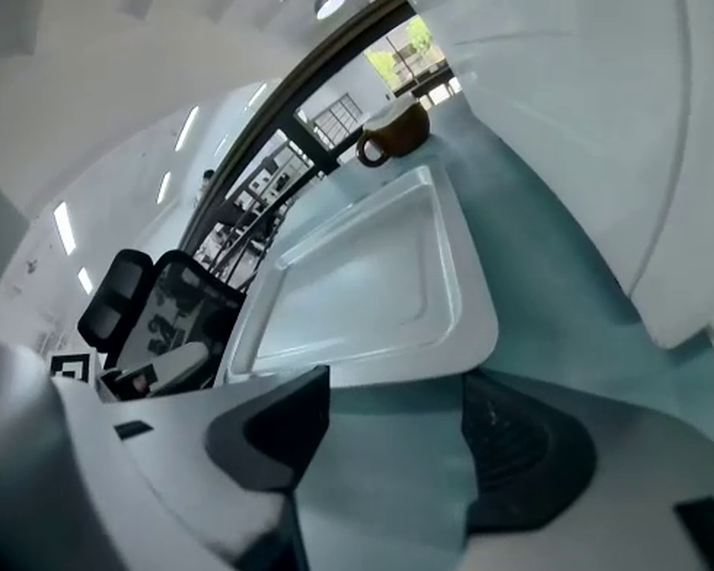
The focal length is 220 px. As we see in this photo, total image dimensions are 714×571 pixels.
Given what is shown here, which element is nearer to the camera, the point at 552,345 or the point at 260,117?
the point at 552,345

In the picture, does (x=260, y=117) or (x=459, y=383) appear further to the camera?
(x=260, y=117)

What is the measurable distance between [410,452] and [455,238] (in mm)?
129

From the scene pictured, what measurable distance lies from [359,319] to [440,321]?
0.232ft

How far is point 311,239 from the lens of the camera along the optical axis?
0.315 m

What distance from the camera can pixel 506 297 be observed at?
104mm

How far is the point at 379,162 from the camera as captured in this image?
29.3 cm

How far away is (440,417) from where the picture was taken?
10.1 cm

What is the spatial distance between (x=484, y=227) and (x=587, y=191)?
8.5 cm

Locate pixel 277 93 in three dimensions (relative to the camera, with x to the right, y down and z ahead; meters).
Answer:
(-0.224, -0.482, 0.440)

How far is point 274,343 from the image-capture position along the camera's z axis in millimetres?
258

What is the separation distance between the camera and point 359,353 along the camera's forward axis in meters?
0.158

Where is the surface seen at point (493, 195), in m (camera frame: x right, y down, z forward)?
(0.106, -0.069, 0.142)

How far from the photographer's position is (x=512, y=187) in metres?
0.133

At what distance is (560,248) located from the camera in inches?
3.58

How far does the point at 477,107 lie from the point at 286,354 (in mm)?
308

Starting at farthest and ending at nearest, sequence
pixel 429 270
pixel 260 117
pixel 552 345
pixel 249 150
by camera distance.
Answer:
1. pixel 249 150
2. pixel 260 117
3. pixel 429 270
4. pixel 552 345

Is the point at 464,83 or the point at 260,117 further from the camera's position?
the point at 260,117

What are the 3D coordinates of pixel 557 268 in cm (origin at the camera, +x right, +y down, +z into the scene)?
(10.6, -0.7, 8.8)

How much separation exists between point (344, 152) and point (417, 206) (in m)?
0.504

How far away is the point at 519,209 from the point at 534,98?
0.083 metres

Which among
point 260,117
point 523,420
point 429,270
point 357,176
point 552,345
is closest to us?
point 523,420

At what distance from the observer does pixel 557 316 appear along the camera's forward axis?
81 millimetres
